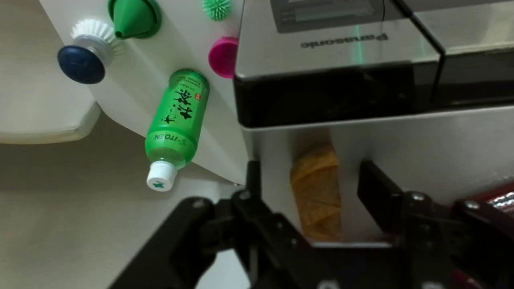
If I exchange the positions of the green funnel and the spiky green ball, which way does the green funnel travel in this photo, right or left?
Right

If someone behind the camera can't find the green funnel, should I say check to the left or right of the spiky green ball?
Left

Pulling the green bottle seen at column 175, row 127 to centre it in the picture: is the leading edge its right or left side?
Right

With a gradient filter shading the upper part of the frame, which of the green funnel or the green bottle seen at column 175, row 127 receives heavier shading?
The green funnel

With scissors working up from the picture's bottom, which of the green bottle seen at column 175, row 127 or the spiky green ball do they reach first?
The green bottle

